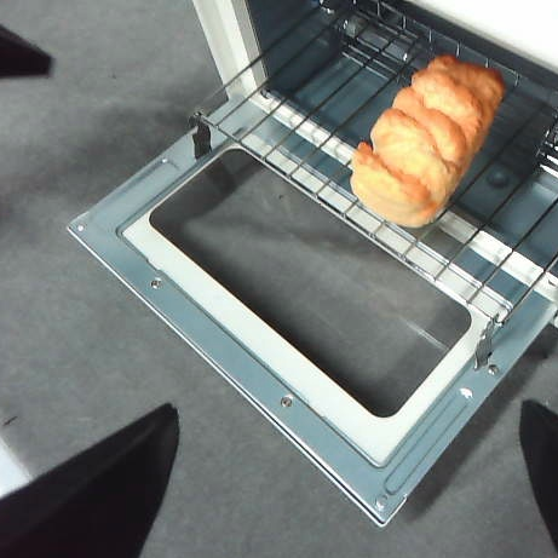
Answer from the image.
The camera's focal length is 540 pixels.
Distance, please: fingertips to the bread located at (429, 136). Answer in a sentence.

The gap between the jaw tips and the bread located at (429, 136) is about 221 millimetres.

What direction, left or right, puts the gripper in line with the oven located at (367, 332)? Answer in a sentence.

Horizontally, the oven located at (367, 332) is offset from the gripper to the right.

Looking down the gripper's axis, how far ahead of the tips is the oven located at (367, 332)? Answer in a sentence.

Looking down the gripper's axis, the fingertips are behind the oven located at (367, 332) by 239 millimetres.

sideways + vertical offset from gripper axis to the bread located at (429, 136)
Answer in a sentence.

The sideways and vertical offset from the gripper's axis to the bread located at (429, 136) is 45 millimetres right and 41 millimetres up.

